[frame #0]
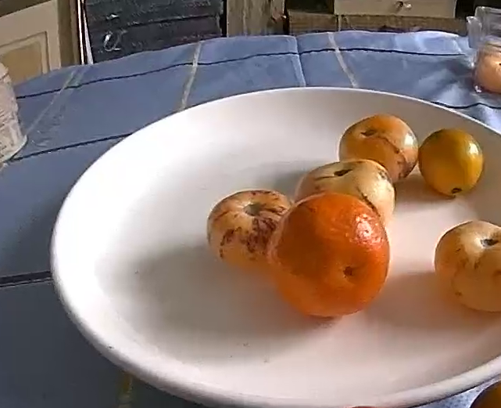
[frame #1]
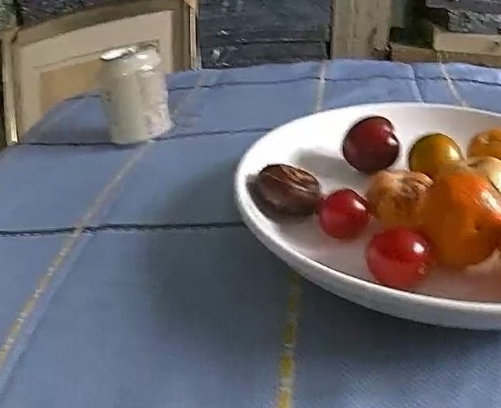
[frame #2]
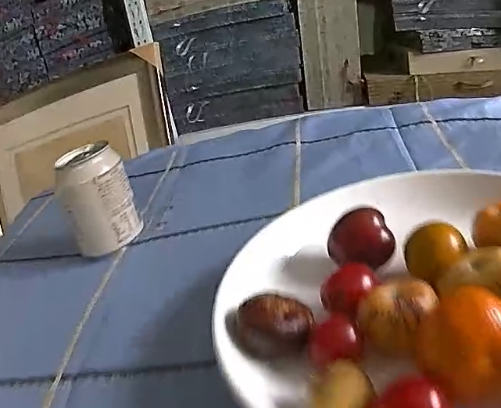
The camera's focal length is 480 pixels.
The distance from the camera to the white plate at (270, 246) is 0.299 metres.
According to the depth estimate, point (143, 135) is 1.309 metres from the camera.
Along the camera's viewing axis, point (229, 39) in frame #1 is 1.396 metres out.
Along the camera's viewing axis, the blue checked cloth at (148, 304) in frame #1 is 0.250 metres out.
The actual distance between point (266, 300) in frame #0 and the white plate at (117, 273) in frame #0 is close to 0.073 metres.
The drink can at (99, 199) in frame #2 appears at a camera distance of 0.395 metres.
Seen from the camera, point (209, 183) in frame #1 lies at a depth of 0.364 metres.
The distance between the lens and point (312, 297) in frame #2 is 0.279 metres.
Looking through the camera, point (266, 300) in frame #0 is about 0.206 metres away.
